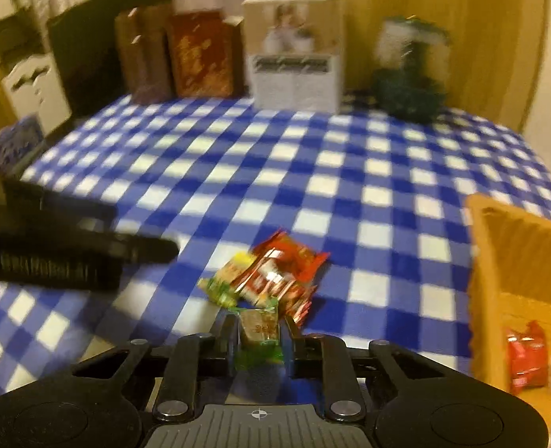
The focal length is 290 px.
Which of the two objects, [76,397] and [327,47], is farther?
[327,47]

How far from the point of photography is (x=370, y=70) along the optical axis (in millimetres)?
473

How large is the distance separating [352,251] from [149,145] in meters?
0.300

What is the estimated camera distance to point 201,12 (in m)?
0.368

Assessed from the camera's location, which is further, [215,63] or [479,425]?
[215,63]

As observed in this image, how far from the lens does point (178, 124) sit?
1.361 ft

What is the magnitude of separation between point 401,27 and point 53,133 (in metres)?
1.461

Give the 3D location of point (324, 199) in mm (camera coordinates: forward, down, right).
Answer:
(273, -23, 46)

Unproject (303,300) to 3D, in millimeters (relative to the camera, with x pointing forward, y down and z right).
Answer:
(181, 48, 18)

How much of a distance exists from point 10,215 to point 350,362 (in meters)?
0.125

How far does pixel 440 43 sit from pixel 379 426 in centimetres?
45.9

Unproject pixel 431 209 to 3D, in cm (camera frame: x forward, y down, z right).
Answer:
(26.1, -1.7, 15.2)

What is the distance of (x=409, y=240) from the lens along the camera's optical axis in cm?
23.2

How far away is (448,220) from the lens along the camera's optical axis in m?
0.251

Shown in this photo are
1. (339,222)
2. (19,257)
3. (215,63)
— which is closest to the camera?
(19,257)

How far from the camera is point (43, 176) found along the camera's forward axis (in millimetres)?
337

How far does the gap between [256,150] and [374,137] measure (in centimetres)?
15.6

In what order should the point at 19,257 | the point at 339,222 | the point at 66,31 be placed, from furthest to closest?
the point at 66,31 → the point at 339,222 → the point at 19,257

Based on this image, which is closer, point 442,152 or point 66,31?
point 442,152

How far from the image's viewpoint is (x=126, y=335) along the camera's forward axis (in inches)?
6.86

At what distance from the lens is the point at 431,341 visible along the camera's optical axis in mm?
165

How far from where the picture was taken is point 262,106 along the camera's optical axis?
0.435 meters

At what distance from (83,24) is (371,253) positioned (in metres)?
0.894
